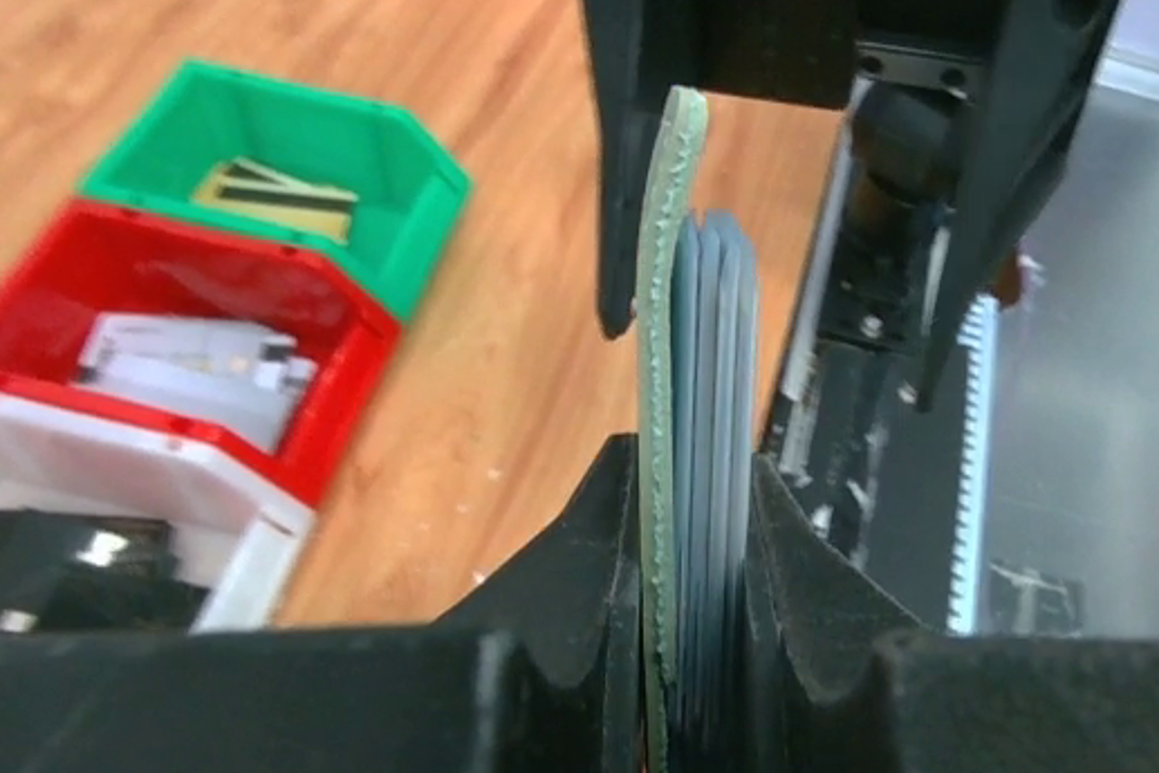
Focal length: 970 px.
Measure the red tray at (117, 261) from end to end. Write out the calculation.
True size ≈ 18.4 cm
Edge pixels: (10, 274), (368, 397)
Size in pixels = √((368 − 10)² + (397 − 274)²) = 379 px
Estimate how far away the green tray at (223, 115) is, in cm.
55.1
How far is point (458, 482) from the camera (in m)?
0.533
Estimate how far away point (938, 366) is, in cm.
20.0
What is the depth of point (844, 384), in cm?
60.9
